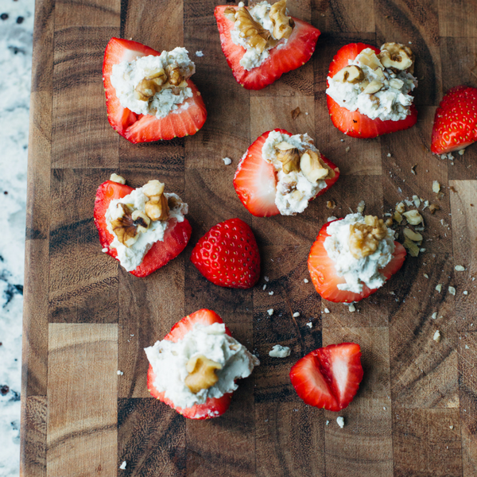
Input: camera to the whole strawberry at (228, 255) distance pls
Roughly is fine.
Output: Maybe 0.26 m.
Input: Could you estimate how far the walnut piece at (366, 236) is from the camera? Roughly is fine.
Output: Roughly 0.25 m.
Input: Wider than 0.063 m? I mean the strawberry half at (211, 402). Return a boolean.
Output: false
